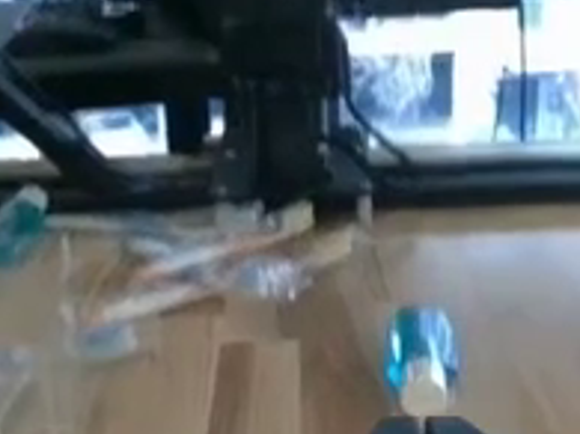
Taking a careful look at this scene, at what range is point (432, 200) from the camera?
749 millimetres

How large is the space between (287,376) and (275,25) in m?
0.190

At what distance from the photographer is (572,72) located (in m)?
3.883

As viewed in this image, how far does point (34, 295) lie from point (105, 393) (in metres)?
0.142

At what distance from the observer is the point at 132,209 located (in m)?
0.754

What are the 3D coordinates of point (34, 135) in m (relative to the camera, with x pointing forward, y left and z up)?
(0.765, 0.197, 0.063)

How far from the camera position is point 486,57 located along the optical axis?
379.9 cm

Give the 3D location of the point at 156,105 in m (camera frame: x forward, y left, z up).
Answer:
(1.102, 0.148, 0.124)

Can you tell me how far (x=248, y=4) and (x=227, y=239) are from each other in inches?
7.72

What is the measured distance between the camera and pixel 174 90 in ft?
3.533

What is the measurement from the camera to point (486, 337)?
1.744ft

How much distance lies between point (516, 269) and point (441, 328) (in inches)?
5.69

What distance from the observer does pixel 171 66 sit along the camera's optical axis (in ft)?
3.489

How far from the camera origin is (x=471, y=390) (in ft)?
1.568

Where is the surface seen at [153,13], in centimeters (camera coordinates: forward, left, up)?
(117.8, 16.1, 24.2)

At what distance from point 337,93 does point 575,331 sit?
279 millimetres

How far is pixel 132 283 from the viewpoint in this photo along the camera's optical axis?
0.621 metres
